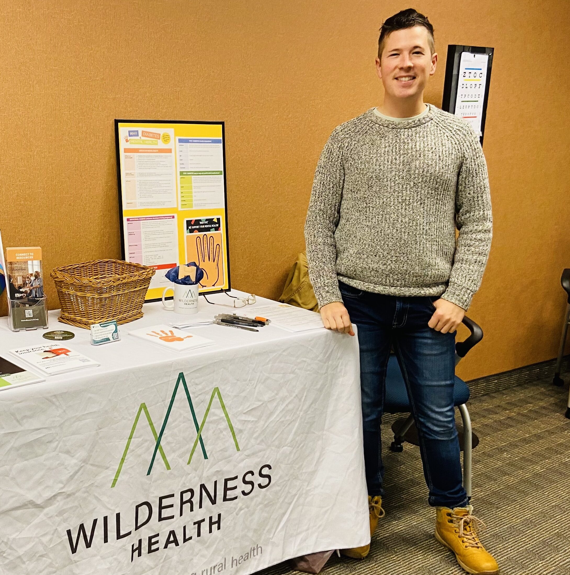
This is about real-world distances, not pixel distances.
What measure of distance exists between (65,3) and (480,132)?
1891mm

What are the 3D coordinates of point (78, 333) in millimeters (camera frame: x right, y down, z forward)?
(-529, 119, 1620)

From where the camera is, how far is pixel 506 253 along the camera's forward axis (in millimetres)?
3213

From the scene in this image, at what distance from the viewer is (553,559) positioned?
191 centimetres

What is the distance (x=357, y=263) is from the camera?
1.75m

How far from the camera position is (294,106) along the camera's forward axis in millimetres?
2324

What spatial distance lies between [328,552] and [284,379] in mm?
545

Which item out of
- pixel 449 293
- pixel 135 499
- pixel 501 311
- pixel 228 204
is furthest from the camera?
pixel 501 311

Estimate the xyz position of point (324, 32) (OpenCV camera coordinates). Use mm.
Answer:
(146, -939, 2330)

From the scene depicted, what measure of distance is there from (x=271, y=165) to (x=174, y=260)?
0.55m

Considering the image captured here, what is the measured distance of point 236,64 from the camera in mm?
2146

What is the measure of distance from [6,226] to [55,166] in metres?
0.23

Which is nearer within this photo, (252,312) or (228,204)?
(252,312)

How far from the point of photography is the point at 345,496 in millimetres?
1770

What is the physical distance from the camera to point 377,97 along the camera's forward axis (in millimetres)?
2549

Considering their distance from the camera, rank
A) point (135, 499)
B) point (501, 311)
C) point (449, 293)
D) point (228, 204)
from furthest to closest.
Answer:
point (501, 311), point (228, 204), point (449, 293), point (135, 499)

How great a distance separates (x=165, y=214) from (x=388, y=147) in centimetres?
74

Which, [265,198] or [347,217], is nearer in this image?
[347,217]

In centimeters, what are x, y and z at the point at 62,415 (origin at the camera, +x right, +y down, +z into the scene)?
(-46, 26, 130)

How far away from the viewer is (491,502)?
221 cm

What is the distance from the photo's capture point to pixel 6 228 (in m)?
1.81

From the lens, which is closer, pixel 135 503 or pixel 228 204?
pixel 135 503

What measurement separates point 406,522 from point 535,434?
3.45 feet
